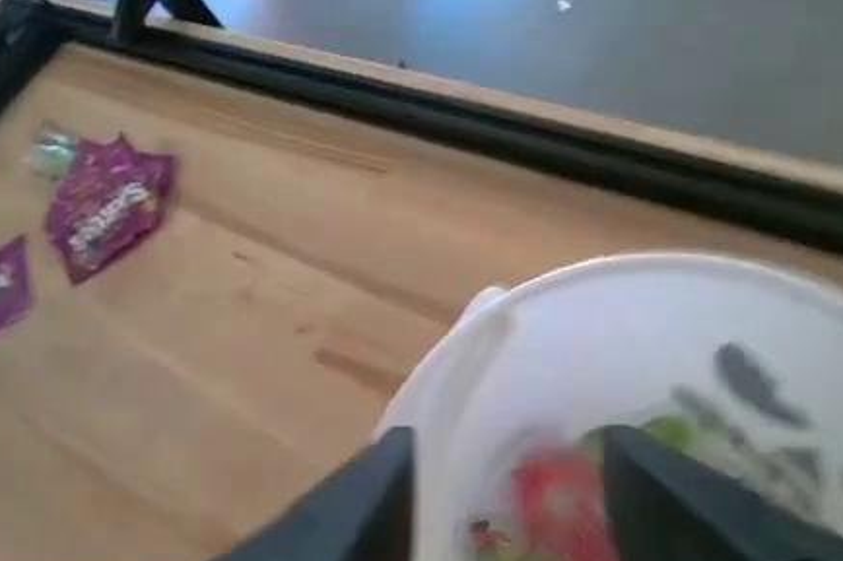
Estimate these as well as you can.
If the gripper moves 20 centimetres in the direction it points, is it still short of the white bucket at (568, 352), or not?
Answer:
No
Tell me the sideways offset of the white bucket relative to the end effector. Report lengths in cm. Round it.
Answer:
Looks like 2 centimetres right.
